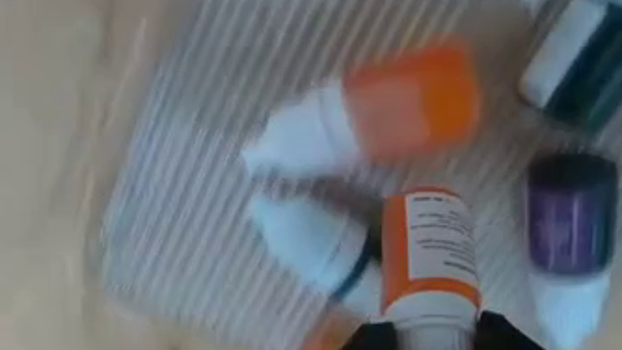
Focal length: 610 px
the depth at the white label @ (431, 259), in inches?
3.9 in.
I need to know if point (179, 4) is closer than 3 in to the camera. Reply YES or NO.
NO
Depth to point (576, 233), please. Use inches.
The depth is 4.4 in.
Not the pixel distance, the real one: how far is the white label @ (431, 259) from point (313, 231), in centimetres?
About 3.6 cm, straight-line.
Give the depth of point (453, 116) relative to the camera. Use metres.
Point (453, 116) sits about 0.112 m away.
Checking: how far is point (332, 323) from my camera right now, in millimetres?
About 144 mm from the camera.
